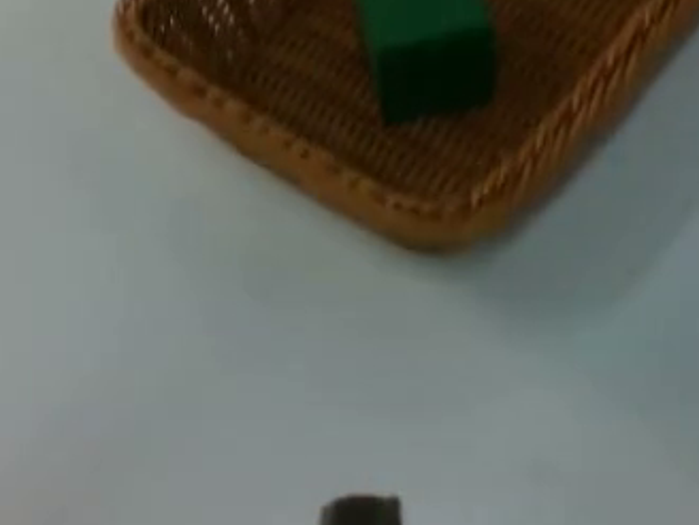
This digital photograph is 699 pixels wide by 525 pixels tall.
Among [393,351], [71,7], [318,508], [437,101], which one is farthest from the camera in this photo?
[71,7]

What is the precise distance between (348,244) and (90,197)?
0.117 meters

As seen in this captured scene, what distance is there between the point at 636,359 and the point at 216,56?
22.5 centimetres

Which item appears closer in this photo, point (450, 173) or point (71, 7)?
point (450, 173)

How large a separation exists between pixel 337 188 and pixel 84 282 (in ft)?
0.423

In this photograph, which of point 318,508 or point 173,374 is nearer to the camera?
point 318,508

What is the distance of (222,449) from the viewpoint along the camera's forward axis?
501mm

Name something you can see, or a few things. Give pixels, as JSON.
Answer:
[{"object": "basket", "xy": [273, 124]}]

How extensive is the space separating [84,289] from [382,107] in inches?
5.79

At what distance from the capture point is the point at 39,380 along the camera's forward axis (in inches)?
20.55

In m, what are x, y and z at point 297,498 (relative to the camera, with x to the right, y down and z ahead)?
(-0.020, 0.088, 0.488)

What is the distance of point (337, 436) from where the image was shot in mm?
500

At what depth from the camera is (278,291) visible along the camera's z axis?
535 mm

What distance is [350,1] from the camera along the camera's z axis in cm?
60.1

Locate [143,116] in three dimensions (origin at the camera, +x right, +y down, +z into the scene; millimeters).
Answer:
(-94, -67, 588)

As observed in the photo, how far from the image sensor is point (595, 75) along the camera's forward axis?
1.642ft

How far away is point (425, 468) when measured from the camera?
1.609 ft

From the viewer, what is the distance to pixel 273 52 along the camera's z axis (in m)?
0.588
